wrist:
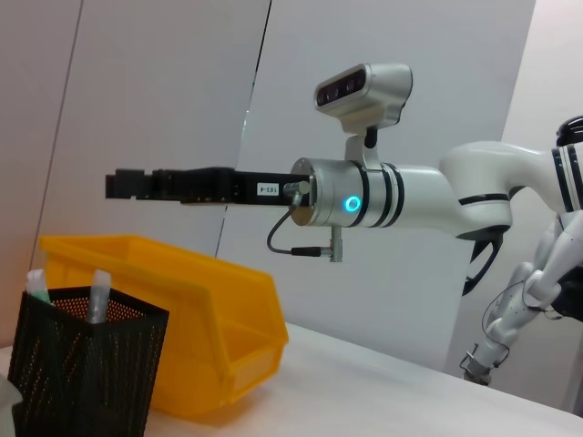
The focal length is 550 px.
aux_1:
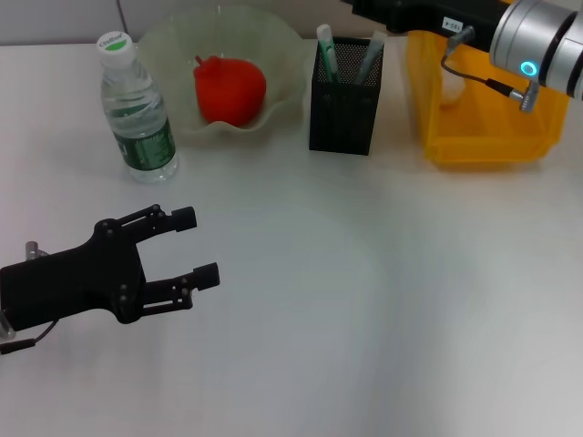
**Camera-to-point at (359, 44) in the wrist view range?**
88.5 cm

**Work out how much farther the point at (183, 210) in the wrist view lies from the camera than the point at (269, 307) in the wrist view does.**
23.8 cm

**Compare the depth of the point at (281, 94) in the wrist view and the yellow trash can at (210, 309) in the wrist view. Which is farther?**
the point at (281, 94) in the wrist view

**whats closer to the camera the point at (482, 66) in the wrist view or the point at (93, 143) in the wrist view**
the point at (93, 143) in the wrist view

